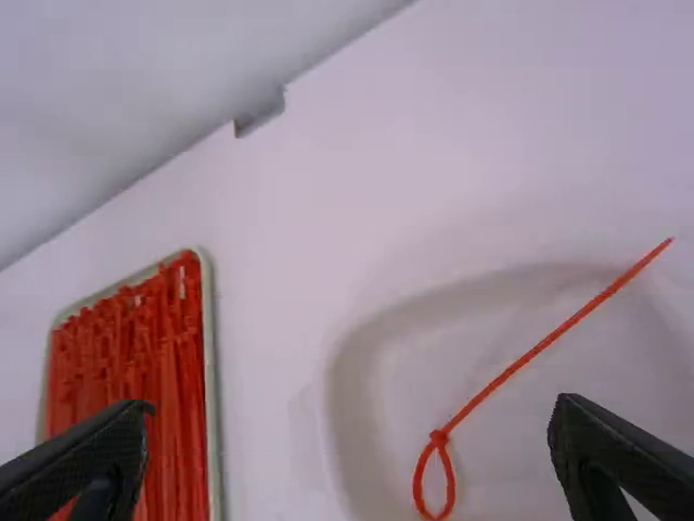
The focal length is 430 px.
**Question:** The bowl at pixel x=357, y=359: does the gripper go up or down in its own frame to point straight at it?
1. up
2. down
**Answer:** 2. down

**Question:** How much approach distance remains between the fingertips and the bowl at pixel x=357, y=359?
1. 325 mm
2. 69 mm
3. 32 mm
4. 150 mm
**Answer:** 4. 150 mm

